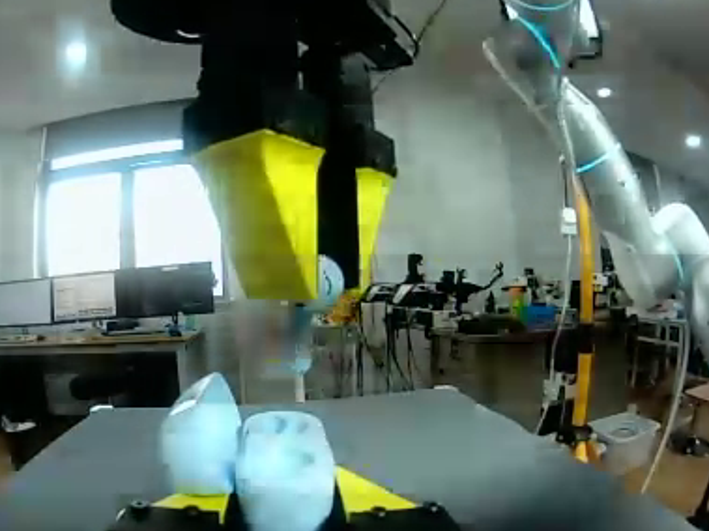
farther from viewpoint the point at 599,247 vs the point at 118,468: point at 599,247
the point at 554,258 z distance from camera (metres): 3.08
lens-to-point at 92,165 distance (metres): 2.59
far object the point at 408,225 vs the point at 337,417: point at 408,225
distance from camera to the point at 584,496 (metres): 0.29
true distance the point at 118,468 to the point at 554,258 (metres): 3.40
